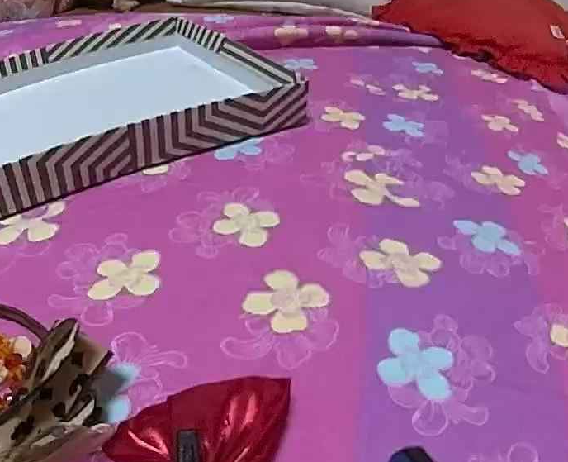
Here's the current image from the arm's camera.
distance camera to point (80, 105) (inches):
16.1
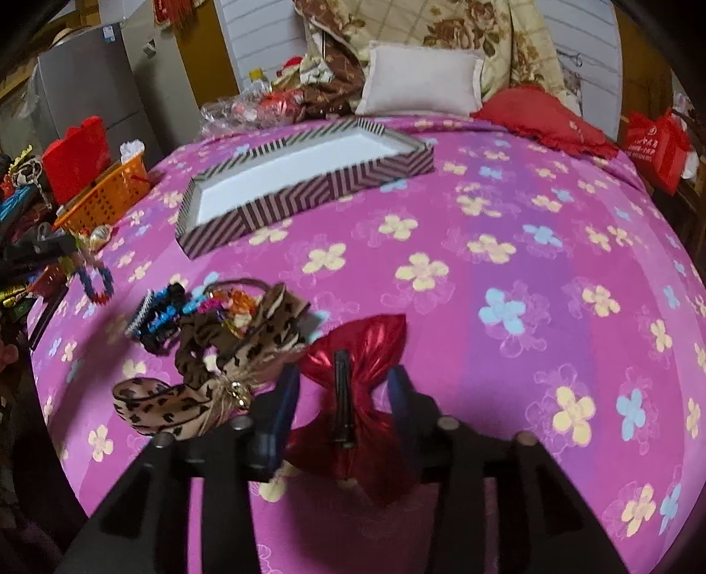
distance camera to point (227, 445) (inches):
2.6
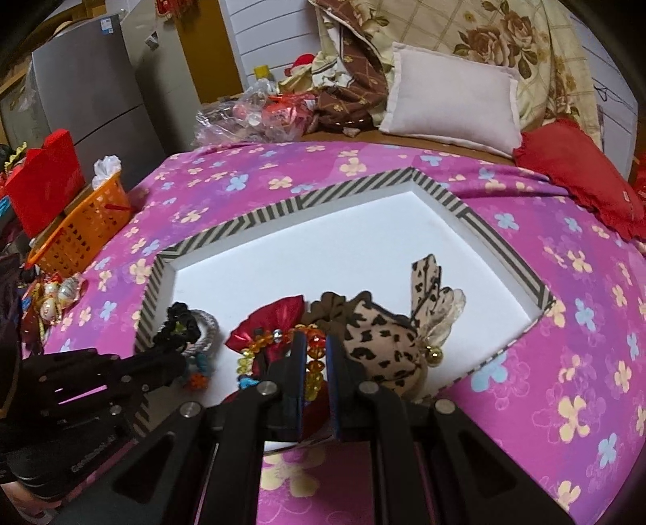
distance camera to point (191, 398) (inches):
6.5
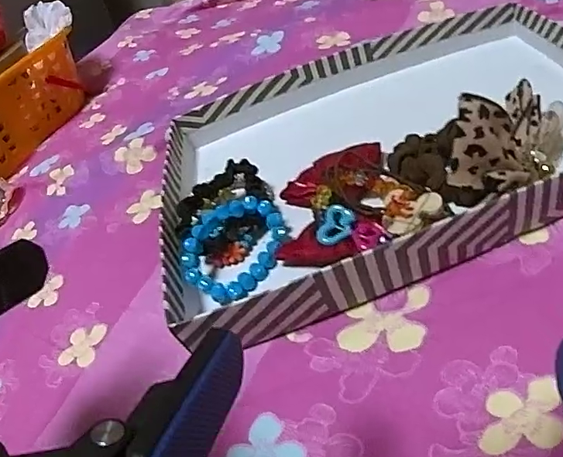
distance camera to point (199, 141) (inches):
16.1
